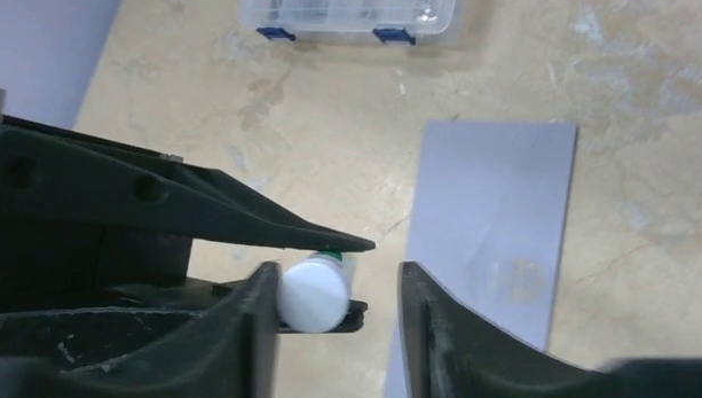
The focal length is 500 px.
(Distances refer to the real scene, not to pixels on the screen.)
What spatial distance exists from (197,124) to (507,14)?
1.051 ft

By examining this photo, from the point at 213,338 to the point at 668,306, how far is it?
0.298 metres

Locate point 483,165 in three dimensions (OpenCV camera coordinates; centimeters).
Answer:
(9.6, -2.4, 36.3)

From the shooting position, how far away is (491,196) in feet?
1.172

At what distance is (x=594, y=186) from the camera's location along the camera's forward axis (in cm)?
32.6

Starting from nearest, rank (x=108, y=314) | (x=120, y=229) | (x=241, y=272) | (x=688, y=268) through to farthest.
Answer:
1. (x=108, y=314)
2. (x=120, y=229)
3. (x=688, y=268)
4. (x=241, y=272)

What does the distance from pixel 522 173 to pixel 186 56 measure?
38.5 centimetres

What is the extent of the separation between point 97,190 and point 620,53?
0.328 m

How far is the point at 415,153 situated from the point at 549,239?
0.121 meters

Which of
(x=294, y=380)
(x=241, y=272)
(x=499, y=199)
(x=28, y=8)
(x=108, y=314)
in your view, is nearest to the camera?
(x=108, y=314)

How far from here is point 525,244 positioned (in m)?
0.340

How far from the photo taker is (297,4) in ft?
1.391

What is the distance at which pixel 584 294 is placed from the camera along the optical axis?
0.320 m

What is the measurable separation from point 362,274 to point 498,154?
14.1 centimetres

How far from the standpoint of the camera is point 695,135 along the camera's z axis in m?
0.302

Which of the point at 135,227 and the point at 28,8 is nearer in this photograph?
the point at 135,227

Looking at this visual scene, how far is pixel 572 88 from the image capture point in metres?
0.342

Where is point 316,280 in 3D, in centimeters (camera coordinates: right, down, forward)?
(-1.0, 2.3, 13.8)

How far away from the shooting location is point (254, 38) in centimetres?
49.8

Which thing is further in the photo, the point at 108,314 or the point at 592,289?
the point at 592,289

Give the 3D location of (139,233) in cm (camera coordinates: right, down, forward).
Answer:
(-7.6, 1.2, 17.7)

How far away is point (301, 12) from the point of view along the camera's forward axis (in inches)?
16.47

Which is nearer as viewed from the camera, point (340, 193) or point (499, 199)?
point (499, 199)
